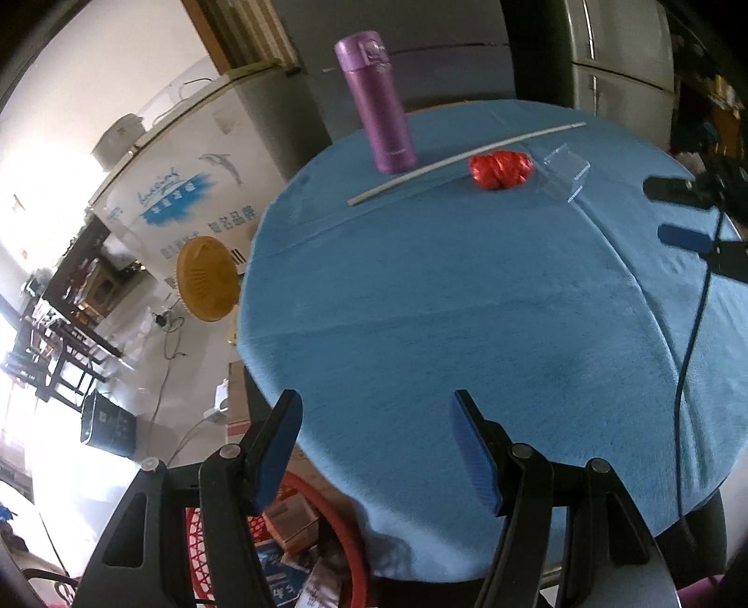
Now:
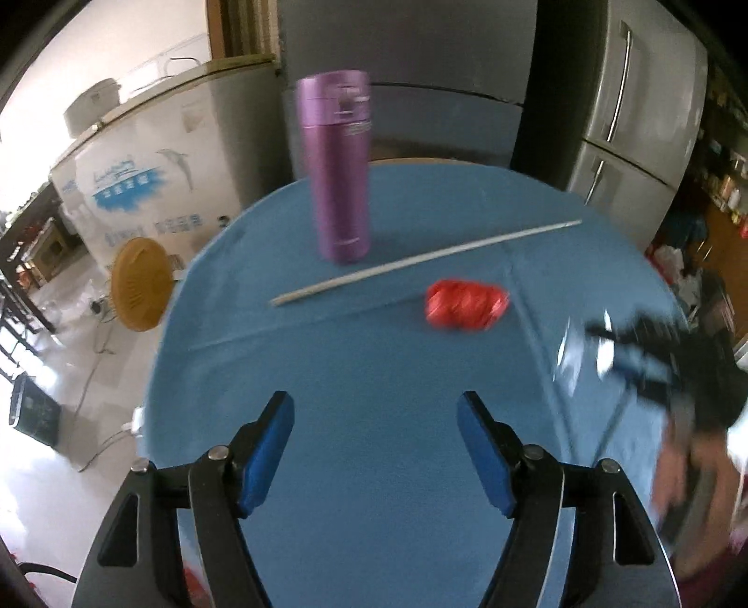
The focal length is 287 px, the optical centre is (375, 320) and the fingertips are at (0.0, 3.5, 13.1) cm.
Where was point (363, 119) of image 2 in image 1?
[386, 61]
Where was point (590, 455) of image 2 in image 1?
[644, 266]
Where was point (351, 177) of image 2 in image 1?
[388, 101]
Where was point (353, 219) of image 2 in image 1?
[398, 135]
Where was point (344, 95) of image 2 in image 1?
[368, 46]
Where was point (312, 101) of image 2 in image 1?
[347, 55]
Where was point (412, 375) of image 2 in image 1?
[473, 218]
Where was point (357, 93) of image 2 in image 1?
[377, 44]
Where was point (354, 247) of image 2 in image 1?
[403, 156]
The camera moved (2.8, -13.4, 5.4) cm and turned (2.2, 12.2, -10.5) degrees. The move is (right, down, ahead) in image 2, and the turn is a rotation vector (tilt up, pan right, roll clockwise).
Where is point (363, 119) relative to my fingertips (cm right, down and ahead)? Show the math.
Match in image 1: (386, 61)
Lens distortion: too large to triangulate
Depth by eye ≈ 21.0 cm
Right of the camera ≈ -1.0 cm
Down from the camera ≈ -18.0 cm
Offset = (right, down, depth) − fingertips = (-1.0, -18.0, 21.0) − (0.0, 3.5, 13.1) = (-1.0, -21.5, 7.9) cm
If I closed now, would that point be between the fingertips? no
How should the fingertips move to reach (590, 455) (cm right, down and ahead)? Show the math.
Match in image 1: (644, 266)
Lens distortion: too large to triangulate
Depth by eye ≈ 19.8 cm
Right of the camera ≈ 21.1 cm
Down from the camera ≈ 13.2 cm
Offset = (right, down, depth) − fingertips = (21.1, 13.2, 19.8) − (0.0, 3.5, 13.1) = (21.1, 9.7, 6.7) cm
If I closed now, would that point be between the fingertips? no
